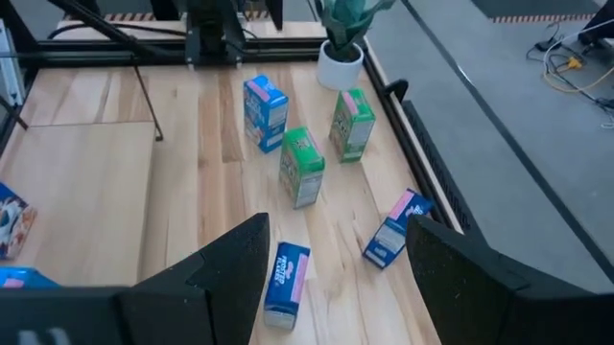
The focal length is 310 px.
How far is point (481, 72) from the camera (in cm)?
253.0
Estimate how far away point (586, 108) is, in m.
2.41
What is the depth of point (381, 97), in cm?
73.0
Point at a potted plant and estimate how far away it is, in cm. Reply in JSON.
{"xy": [346, 19], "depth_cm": 62.9}
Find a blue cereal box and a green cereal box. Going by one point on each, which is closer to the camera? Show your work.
Blue cereal box: at (265, 99), depth: about 51.0 cm
Green cereal box: at (301, 166), depth: about 44.9 cm
Compare the depths: 44.9 < 51.0
Closer: green cereal box
